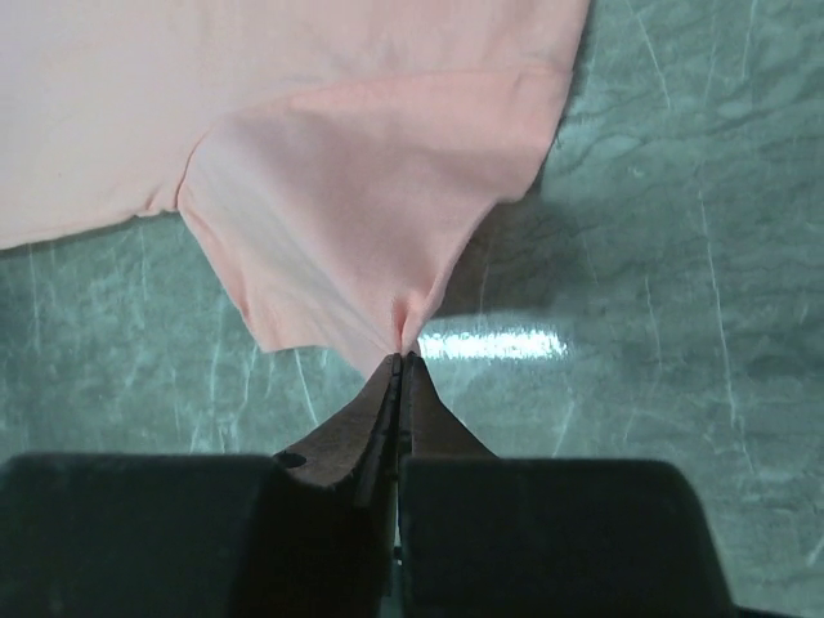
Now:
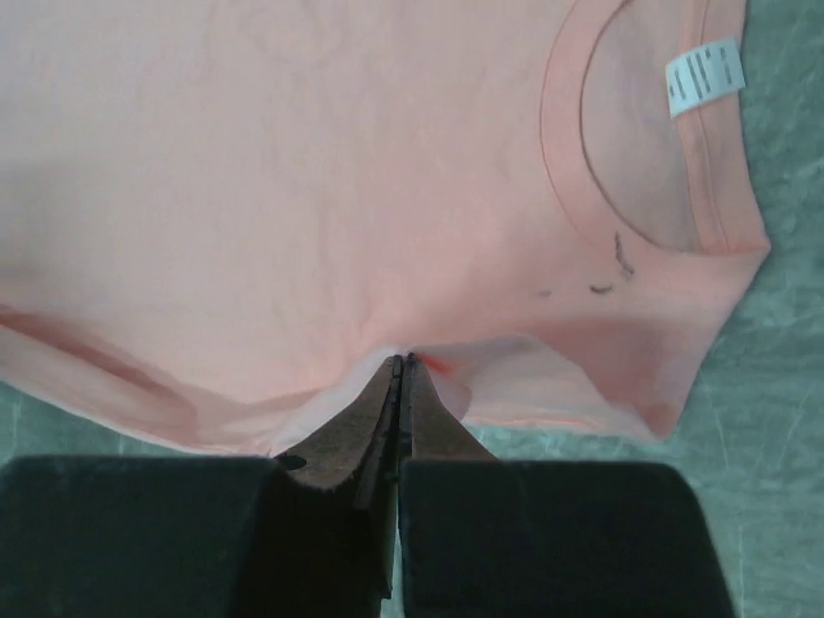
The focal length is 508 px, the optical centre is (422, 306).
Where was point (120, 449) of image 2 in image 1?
[36, 311]
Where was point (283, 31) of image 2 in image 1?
out of view
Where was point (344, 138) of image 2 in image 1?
out of view
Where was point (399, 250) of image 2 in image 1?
out of view
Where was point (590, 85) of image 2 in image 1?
out of view
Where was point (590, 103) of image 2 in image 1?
out of view
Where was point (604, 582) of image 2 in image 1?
on the gripper
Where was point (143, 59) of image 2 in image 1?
out of view
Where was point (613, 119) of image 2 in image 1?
out of view
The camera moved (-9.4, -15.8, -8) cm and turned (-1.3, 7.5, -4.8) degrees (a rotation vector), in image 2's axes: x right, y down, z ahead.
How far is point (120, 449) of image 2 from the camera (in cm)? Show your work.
In image 1: (36, 311)
Lens distortion: small
With the camera's turn undone = (36, 311) rotated by (1.3, -7.5, 4.8) degrees = (-80, 260)
Parallax in x = -80 - 120 = -200 px
Pixels from centre = -80 - 422 = -502 px
Depth = (focal length * move right - pixels from centre * move ahead) / parallax = (508 * (-9.4) - (-502) * (-8)) / (-200) = (-4775.2 - 4016) / (-200) = -8791.2 / (-200) = 44.0 cm
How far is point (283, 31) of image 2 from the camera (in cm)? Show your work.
In image 1: out of view, so can't triangulate
Depth by eye ~ 31.4 cm
